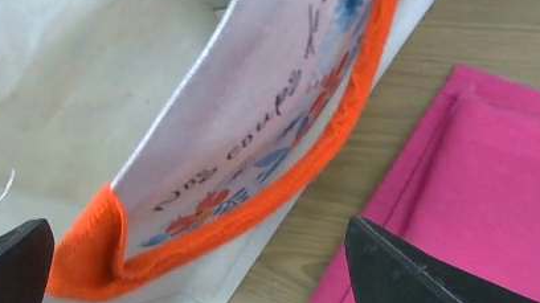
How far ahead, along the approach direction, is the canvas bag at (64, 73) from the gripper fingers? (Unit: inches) 6.8
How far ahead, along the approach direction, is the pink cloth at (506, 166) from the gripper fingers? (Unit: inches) 4.5
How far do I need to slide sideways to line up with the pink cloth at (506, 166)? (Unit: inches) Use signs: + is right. 7.1
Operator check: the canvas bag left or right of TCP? left
